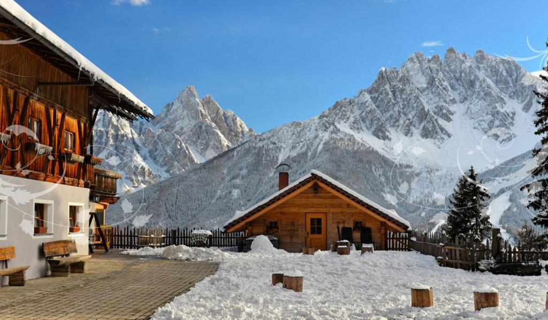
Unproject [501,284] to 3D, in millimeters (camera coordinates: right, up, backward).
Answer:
(6647, -3640, -15430)

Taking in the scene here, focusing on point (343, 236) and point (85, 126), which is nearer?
point (85, 126)

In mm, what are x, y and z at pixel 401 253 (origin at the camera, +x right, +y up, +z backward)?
(5769, -4233, -23891)

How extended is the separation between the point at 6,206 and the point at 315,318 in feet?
31.0

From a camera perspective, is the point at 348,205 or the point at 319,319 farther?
the point at 348,205

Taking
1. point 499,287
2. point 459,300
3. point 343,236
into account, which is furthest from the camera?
point 343,236

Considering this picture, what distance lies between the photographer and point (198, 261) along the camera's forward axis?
22.2 m

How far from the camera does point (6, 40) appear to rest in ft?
49.1

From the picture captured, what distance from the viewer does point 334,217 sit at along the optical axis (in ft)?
97.1

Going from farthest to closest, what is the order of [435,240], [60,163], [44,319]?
[435,240] > [60,163] > [44,319]

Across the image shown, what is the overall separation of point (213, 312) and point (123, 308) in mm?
1914

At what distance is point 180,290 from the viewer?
13.6 m

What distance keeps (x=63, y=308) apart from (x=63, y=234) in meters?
7.93

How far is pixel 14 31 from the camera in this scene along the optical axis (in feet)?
48.7

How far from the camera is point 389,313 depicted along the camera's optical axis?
1099cm

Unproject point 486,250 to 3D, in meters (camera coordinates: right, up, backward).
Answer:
(7.87, -3.33, -19.59)

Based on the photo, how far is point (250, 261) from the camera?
20.3 meters

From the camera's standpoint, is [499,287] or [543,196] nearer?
[499,287]

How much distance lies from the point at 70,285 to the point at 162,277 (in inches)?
119

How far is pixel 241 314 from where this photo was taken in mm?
10391

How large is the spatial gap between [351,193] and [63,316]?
20624 millimetres

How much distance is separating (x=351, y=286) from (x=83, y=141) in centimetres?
1206

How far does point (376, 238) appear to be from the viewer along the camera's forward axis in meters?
29.1
